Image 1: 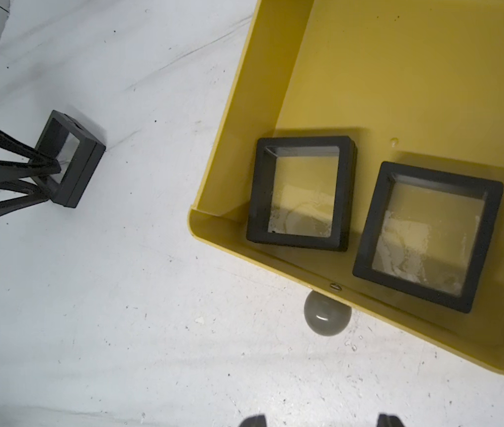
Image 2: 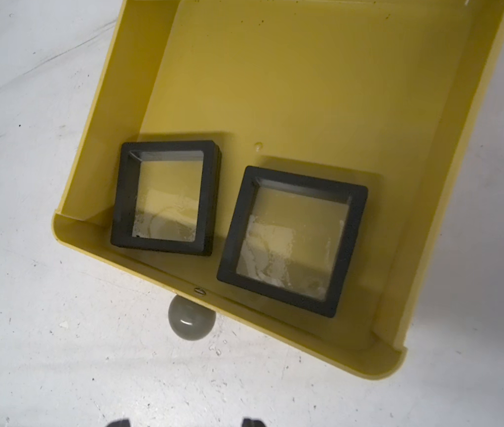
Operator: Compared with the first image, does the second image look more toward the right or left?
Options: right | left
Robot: right
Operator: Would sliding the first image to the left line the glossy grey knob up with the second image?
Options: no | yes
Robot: yes
